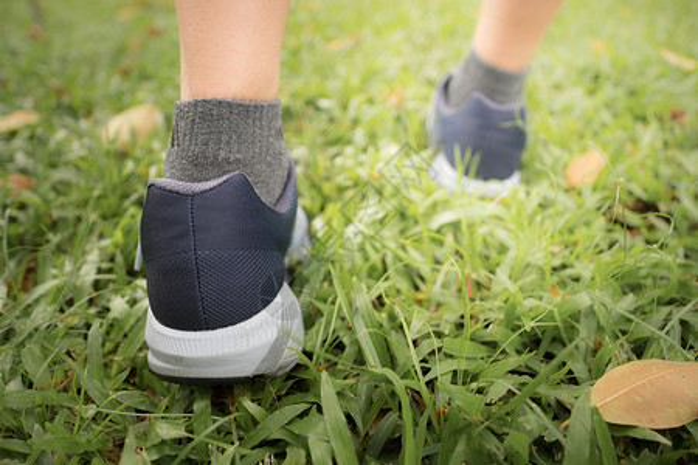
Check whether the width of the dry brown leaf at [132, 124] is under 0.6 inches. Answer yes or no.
No
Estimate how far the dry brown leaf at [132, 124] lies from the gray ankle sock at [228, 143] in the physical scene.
Around 11.2 inches
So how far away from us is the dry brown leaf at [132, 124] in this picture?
Around 19.9 inches
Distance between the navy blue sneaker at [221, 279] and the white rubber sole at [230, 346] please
Around 1.3 inches
